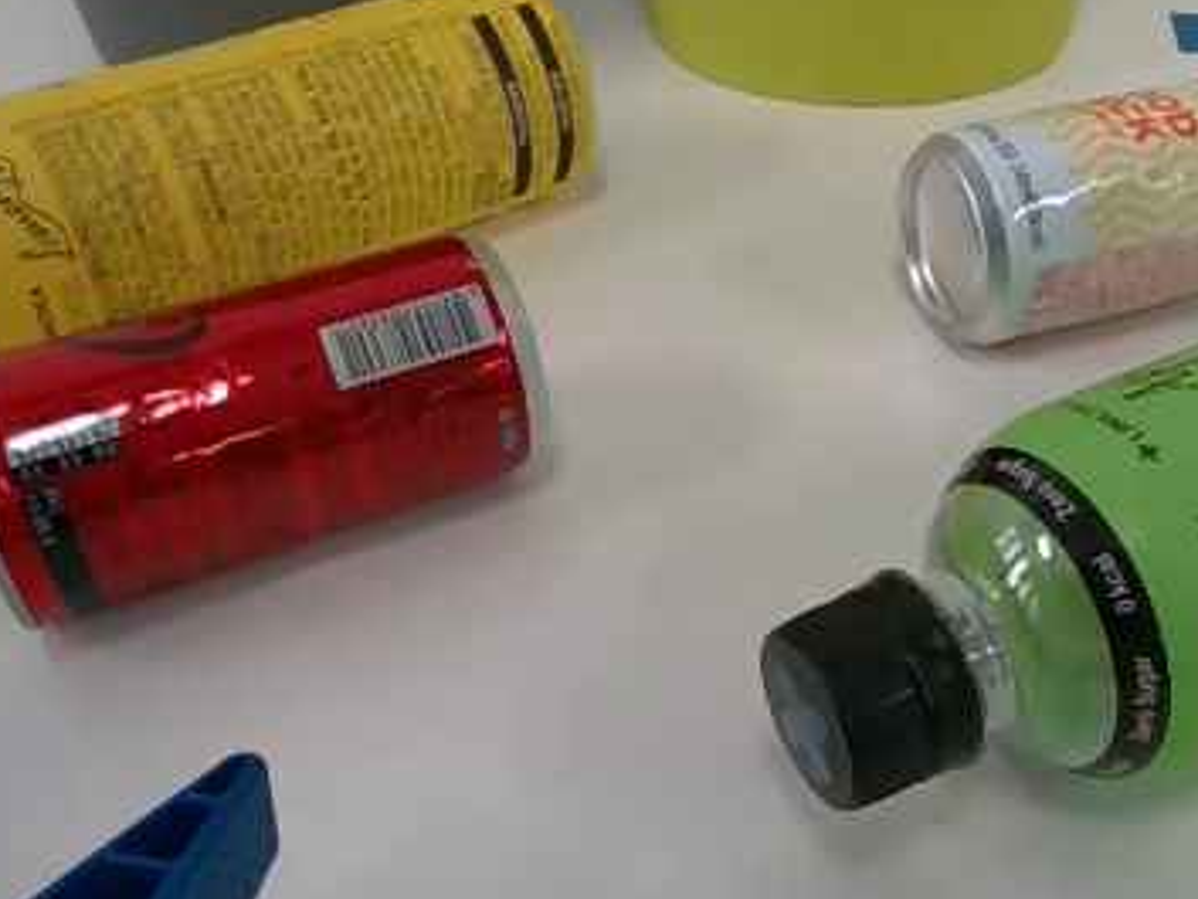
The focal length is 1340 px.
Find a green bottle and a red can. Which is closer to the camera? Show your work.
Green bottle: at (1186, 561), depth ≈ 19.4 cm
Red can: at (100, 469), depth ≈ 23.5 cm
Compare the depths: 19.4 < 23.5
Closer to the camera: green bottle
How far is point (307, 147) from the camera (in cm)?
32.7
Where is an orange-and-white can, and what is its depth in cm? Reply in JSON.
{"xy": [1145, 198], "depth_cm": 31.2}
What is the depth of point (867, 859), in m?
0.219
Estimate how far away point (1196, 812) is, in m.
0.226
